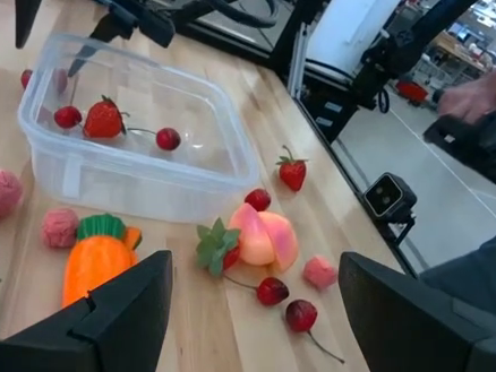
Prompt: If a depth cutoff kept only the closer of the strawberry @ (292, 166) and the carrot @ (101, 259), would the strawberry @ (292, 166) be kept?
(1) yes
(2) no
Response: (2) no

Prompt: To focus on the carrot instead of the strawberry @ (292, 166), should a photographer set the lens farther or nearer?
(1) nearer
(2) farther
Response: (1) nearer

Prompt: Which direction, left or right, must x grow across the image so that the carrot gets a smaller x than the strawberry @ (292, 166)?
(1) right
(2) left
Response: (1) right

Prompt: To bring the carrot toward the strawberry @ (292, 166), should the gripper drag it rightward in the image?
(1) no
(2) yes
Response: (2) yes

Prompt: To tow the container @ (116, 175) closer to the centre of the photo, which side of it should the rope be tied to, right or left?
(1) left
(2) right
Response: (2) right

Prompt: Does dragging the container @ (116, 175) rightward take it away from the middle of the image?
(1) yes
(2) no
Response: (2) no

